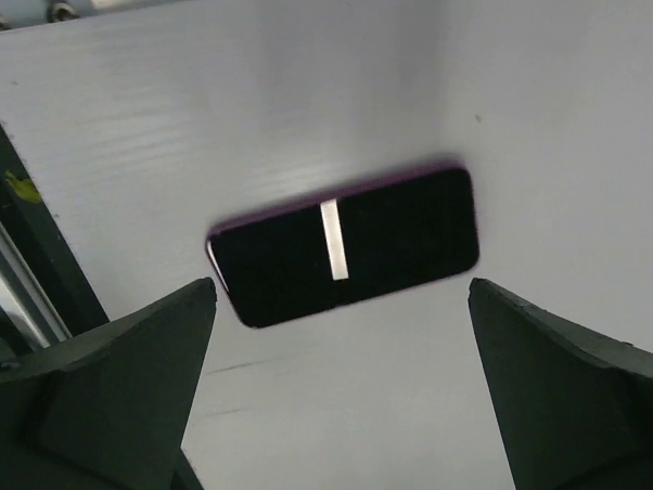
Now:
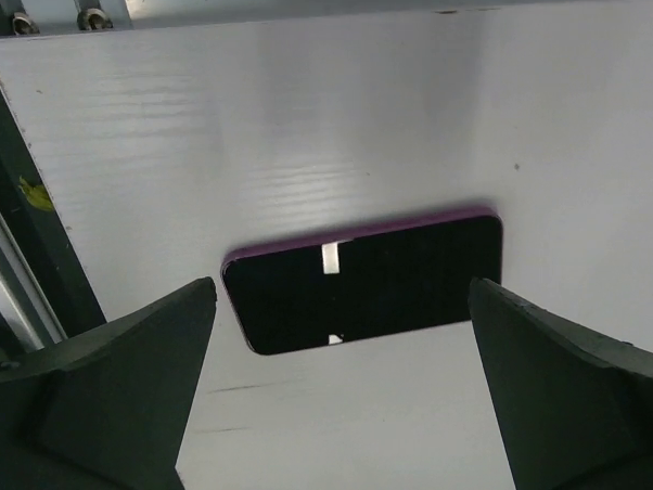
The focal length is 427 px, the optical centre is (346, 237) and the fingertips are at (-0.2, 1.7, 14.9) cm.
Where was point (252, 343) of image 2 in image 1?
[242, 316]
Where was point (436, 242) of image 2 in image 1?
[411, 198]
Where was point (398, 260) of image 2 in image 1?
[378, 220]
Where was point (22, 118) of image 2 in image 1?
[2, 111]
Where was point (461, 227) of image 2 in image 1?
[432, 181]
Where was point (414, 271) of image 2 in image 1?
[394, 230]
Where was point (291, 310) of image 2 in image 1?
[279, 279]
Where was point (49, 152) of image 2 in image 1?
[31, 142]
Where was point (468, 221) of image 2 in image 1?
[438, 175]
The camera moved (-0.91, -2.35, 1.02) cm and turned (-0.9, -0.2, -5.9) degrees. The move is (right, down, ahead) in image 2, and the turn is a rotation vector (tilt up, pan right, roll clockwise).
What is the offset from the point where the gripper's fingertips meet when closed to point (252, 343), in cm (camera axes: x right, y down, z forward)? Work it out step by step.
Same point in image 1: (242, 316)
Lens distortion: small
Without the rotation = (242, 316) rotated by (0.9, 0.2, 5.9) degrees = (237, 298)
Shift in y = 298 - 343 = -45 px
Pixels from centre = 298 - 237 = 61 px
Depth = (focal length · move down - pixels from centre · move ahead) / shift = (427 · (-2.35) - 61 · 1.02) / (-45) = (-1003.45 - 62.22) / (-45) = -1065.67 / (-45) = 23.7 cm
Right of the camera = (x - centre x) · depth / focal length = (252 - 346) · 23.7 / 427 = -5.2 cm
Down from the camera = (y - centre y) · depth / focal length = (343 - 237) · 23.7 / 427 = 5.9 cm
From the fingertips = (right, down, depth) - fingertips = (-5.2, 5.9, 23.7) - (-0.2, 1.7, 14.9) = (-5.0, 4.2, 8.8) cm
Would closing now pinch that exact spot? no
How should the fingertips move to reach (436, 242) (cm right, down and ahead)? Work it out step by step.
Same point in image 1: (411, 198)
Lens distortion: small
Without the rotation = (411, 198) rotated by (0.9, 0.2, 5.9) degrees = (417, 198)
Shift in y = 198 - 242 = -44 px
Pixels from centre = 198 - 237 = -39 px
Depth = (focal length · move down - pixels from centre · move ahead) / shift = (427 · (-2.35) - (-39) · 1.02) / (-44) = (-1003.45 - (-39.78)) / (-44) = -963.67 / (-44) = 21.9 cm
Right of the camera = (x - centre x) · depth / focal length = (436 - 346) · 21.9 / 427 = 4.6 cm
Down from the camera = (y - centre y) · depth / focal length = (242 - 237) · 21.9 / 427 = 0.3 cm
From the fingertips = (right, down, depth) - fingertips = (4.6, 0.3, 21.9) - (-0.2, 1.7, 14.9) = (4.8, -1.4, 7.0) cm
Would closing now pinch that exact spot? no
